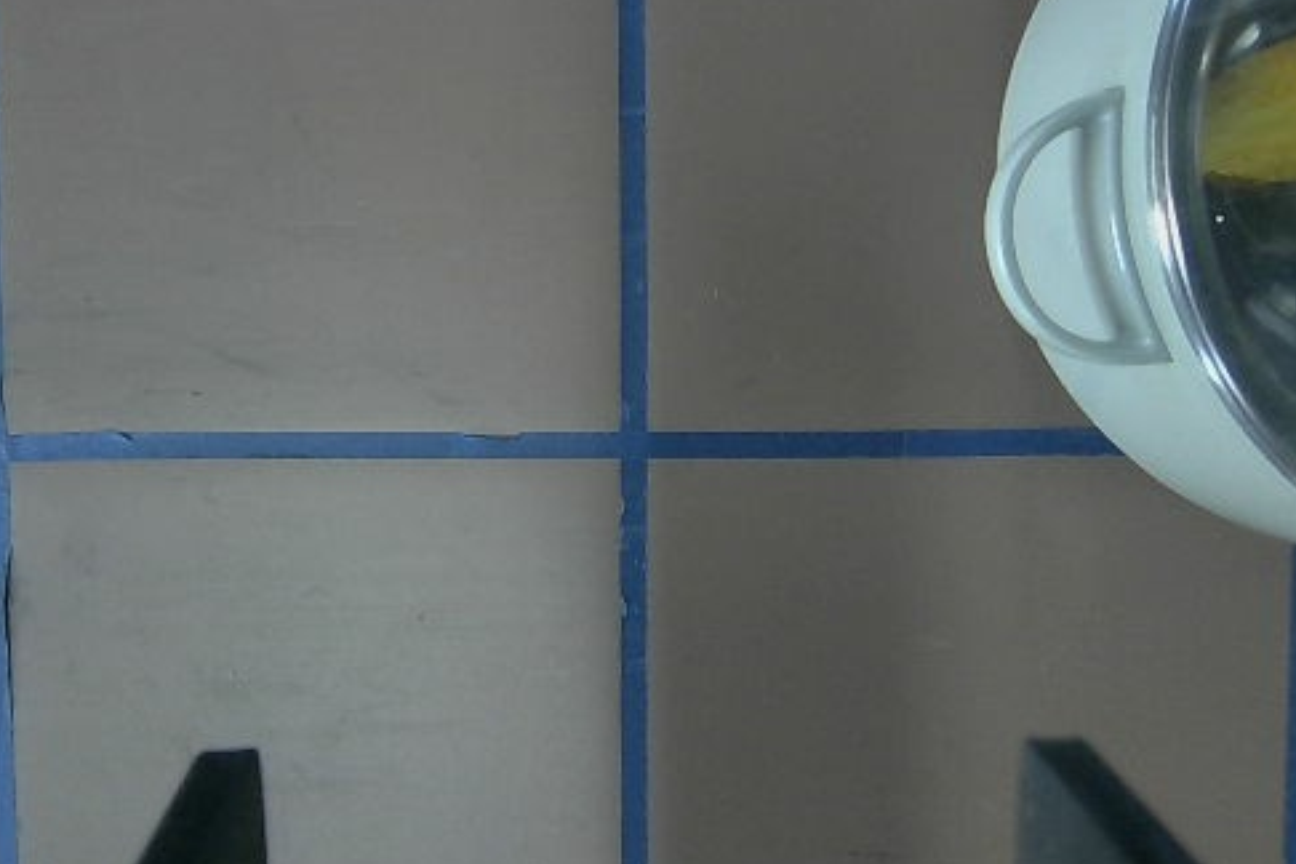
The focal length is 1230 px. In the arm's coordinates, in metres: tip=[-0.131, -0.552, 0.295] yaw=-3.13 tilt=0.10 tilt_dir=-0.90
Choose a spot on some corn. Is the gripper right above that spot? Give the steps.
Corn: at (1294, 110)
Going straight down, the gripper lands at: (618, 462)
Offset right in the image ≈ 0.192 m
Offset up in the image ≈ 0.113 m
Image right, in the arm's axes = (cos(yaw), sin(yaw)) = (cos(-3.13), sin(-3.13)) = (-1.000, -0.012)
Image up, in the arm's axes = (-sin(yaw), cos(yaw)) = (0.012, -1.000)
Move = offset right * image right + offset up * image up = 0.192 * (-1.000, -0.012) + 0.113 * (0.012, -1.000) = (-0.191, -0.115) m
Target = tip + move = (-0.131, -0.552) + (-0.191, -0.115) = (-0.322, -0.667) m
Length of the move = sqrt((-0.191)^2 + (-0.115)^2) = 0.223 m
Lined up (within 0.02 m)? 0.223 >= 0.02, so no
